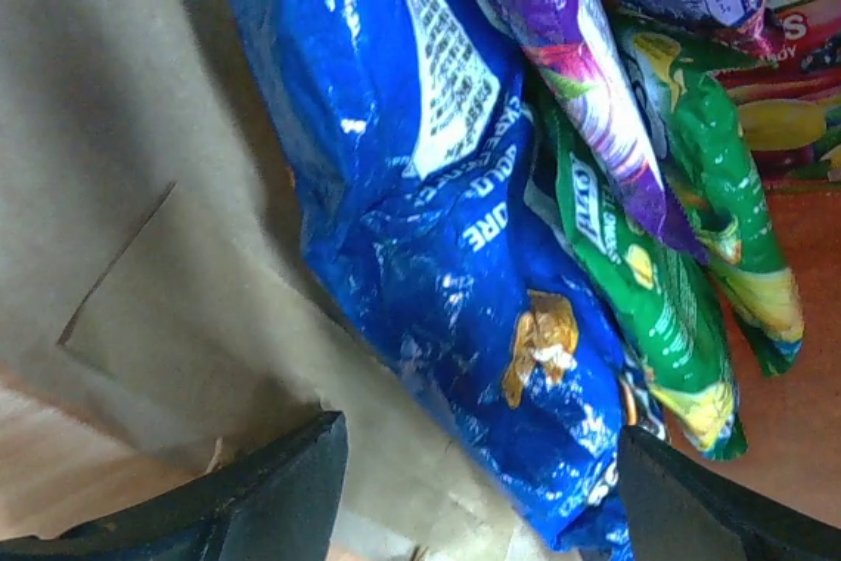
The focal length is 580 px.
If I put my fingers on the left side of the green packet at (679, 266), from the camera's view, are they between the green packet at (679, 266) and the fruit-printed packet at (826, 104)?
No.
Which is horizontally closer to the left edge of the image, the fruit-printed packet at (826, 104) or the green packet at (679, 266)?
The green packet.
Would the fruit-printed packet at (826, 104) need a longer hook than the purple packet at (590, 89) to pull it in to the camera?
Yes.
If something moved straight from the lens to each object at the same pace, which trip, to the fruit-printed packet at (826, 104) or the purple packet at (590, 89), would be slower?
The fruit-printed packet.
